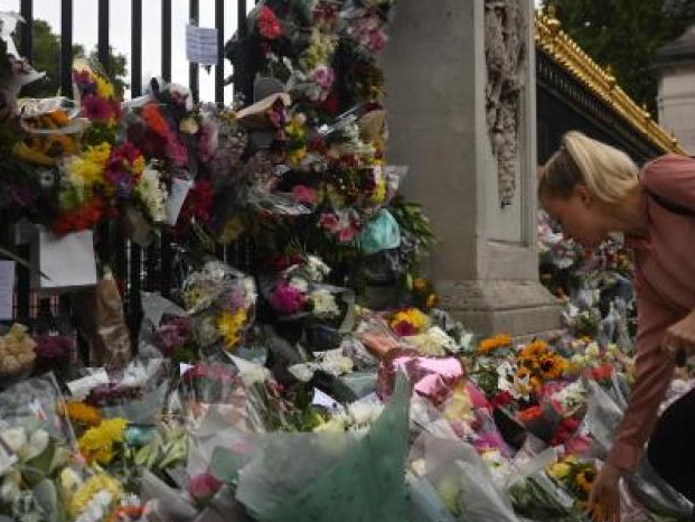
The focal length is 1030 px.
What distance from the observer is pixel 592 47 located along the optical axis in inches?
1084

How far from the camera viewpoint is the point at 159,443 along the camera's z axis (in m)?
2.89

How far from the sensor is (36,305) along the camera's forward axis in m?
3.63

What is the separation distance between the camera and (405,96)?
5.68 metres

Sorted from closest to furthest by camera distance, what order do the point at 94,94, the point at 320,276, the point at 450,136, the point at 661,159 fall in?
1. the point at 661,159
2. the point at 94,94
3. the point at 320,276
4. the point at 450,136

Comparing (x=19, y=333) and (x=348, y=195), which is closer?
(x=19, y=333)

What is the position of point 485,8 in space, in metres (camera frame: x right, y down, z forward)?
(0.77, -1.42, 5.71)

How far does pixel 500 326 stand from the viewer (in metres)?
5.52

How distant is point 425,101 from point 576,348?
168 centimetres

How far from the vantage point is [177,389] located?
133 inches

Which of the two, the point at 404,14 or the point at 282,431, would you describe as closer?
the point at 282,431

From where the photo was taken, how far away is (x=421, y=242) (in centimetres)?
535

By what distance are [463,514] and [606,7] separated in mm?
27224

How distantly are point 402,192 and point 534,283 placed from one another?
123 cm

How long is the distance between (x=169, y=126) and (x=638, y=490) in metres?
2.11

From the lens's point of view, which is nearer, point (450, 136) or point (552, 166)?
point (552, 166)

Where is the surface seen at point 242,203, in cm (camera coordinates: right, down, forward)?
(-42, -23, 416)

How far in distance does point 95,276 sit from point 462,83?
2770mm

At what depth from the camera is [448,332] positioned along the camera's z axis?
5155mm

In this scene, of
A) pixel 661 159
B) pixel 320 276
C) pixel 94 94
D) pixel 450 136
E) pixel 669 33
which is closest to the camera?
pixel 661 159

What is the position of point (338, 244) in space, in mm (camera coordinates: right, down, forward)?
(-41, -78, 4887)

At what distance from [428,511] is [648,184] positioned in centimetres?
105

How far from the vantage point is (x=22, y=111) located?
3051mm
